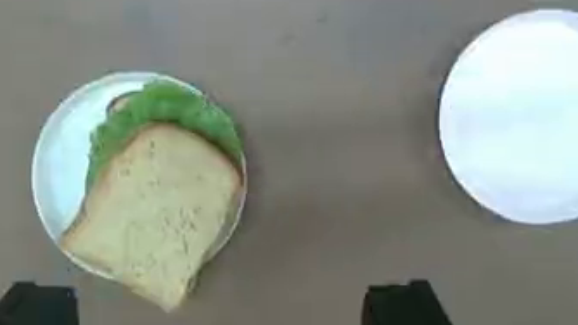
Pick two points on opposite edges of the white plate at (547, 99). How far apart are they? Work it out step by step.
Physical size ≈ 18.6 cm
Opposite edges: (546, 11), (546, 223)
Size in pixels = 223 - 11 = 212 px
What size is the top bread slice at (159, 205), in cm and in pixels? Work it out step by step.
Physical size ≈ 13.8 cm
Opposite edges: (116, 278), (200, 137)
Size in pixels = √((200 - 116)² + (278 - 137)²) = 164 px
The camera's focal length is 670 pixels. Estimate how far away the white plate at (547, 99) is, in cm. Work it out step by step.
Distance = focal length × physical size / size in pixels = 670 × 18.6 / 212 = 58.8 cm
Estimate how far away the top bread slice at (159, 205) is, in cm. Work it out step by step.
Distance = focal length × physical size / size in pixels = 670 × 13.8 / 164 = 56.4 cm
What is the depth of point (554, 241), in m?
0.600
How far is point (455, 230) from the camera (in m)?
0.599
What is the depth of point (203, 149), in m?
0.525
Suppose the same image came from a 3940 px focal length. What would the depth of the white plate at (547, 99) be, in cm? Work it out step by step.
Distance = focal length × physical size / size in pixels = 3940 × 18.6 / 212 = 345.7 cm
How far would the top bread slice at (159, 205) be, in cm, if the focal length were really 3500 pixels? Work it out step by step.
Distance = focal length × physical size / size in pixels = 3500 × 13.8 / 164 = 294.5 cm
